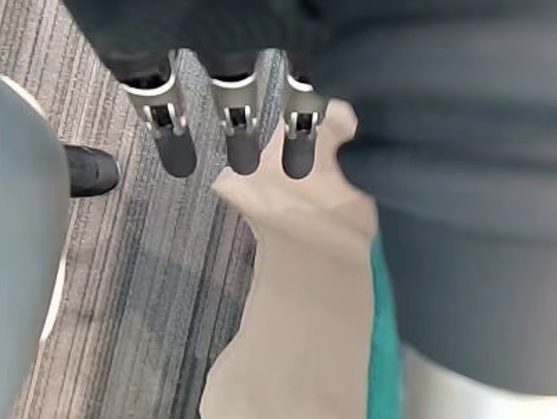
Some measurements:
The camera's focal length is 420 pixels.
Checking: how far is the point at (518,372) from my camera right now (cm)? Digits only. 6.6
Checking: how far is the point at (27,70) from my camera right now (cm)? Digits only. 63.7
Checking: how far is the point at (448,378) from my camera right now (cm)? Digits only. 7.2
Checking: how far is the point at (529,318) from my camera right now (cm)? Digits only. 6.2
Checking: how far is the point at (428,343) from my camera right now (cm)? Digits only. 7.3
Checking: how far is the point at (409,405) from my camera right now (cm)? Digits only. 8.1
